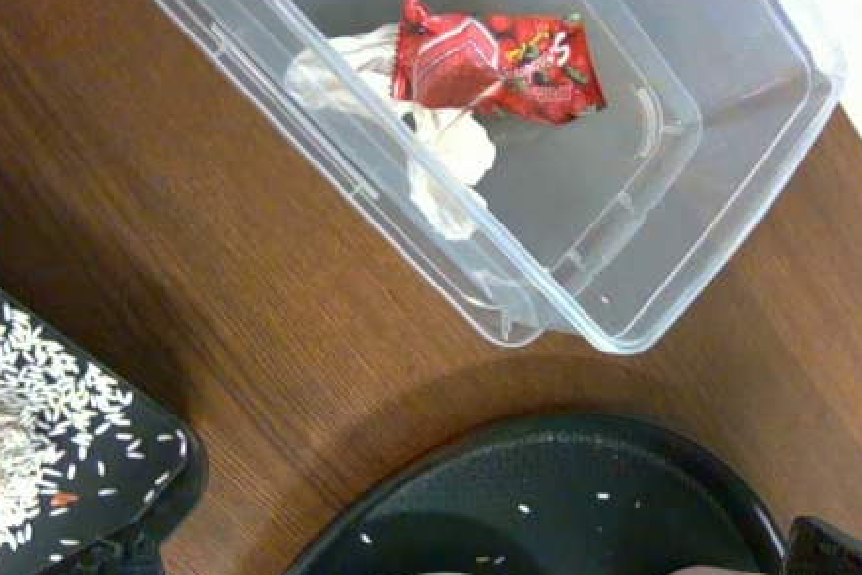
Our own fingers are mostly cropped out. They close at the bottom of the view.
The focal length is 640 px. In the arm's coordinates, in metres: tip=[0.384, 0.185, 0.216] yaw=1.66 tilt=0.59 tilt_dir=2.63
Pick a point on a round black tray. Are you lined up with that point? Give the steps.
Round black tray: at (565, 505)
Spot straight below the gripper: (307, 405)
Gap right in the picture ≈ 0.139 m
Gap up in the picture ≈ -0.058 m
Picture right, in the arm's axes = (cos(yaw), sin(yaw)) = (cos(1.66), sin(1.66)) = (-0.089, 0.996)
Picture up, in the arm's axes = (-sin(yaw), cos(yaw)) = (-0.996, -0.089)
Move = gap right × picture right + gap up × picture up = 0.139 × (-0.089, 0.996) + (-0.058) × (-0.996, -0.089) = (0.045, 0.144) m
Goal = tip + move = (0.384, 0.185) + (0.045, 0.144) = (0.429, 0.329) m
Distance to move = √(0.045² + 0.144²) = 0.151 m
Lined up (within 0.02 m)? 0.151 ≥ 0.02, so no
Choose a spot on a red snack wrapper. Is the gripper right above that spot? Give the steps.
Red snack wrapper: at (496, 63)
Spot straight below the gripper: (307, 405)
Gap right in the picture ≈ 0.081 m
Gap up in the picture ≈ 0.165 m
Picture right, in the arm's axes = (cos(yaw), sin(yaw)) = (cos(1.66), sin(1.66)) = (-0.089, 0.996)
Picture up, in the arm's axes = (-sin(yaw), cos(yaw)) = (-0.996, -0.089)
Move = gap right × picture right + gap up × picture up = 0.081 × (-0.089, 0.996) + 0.165 × (-0.996, -0.089) = (-0.172, 0.066) m
Goal = tip + move = (0.384, 0.185) + (-0.172, 0.066) = (0.212, 0.251) m
Distance to move = √((-0.172)² + 0.066²) = 0.184 m
Lined up (within 0.02 m)? 0.184 ≥ 0.02, so no
